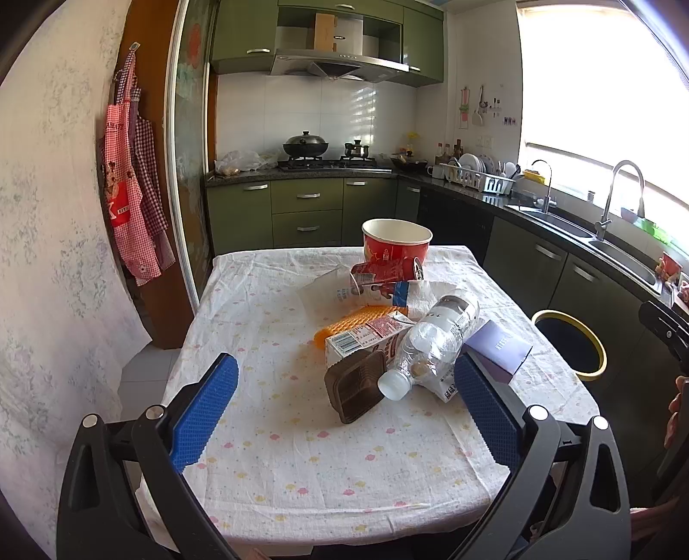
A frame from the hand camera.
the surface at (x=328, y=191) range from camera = 162.0 centimeters.
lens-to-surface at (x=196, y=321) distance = 38.2 centimeters.
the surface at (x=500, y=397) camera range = 7.2 centimeters.
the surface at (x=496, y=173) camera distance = 137.2 centimeters.
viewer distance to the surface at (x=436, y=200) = 137.6 centimeters.
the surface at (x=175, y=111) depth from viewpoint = 78.6 centimeters.
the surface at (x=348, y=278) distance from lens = 42.3 centimeters.
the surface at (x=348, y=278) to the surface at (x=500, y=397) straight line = 35.7 centimeters.
